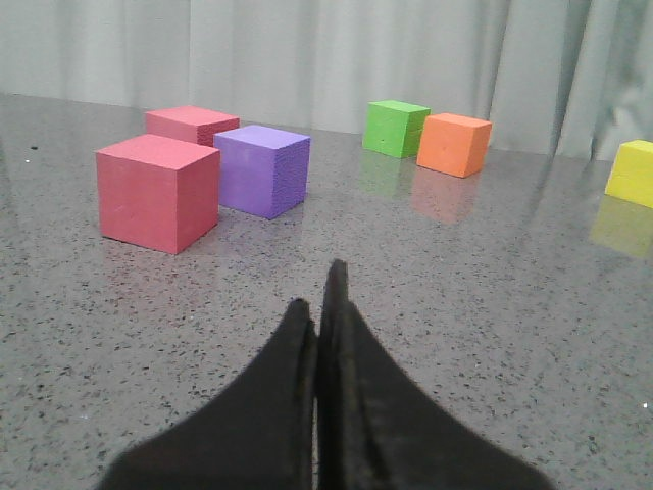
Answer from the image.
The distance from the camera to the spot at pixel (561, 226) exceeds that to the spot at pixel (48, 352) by 233 millimeters.
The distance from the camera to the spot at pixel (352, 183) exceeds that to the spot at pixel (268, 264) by 185 millimeters.
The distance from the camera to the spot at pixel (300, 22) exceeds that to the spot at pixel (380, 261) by 342 millimeters.
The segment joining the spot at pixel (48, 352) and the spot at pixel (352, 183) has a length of 344 millimeters.
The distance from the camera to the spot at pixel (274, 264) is 342 millimeters.
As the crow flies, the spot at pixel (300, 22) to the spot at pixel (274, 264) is 475 millimeters.
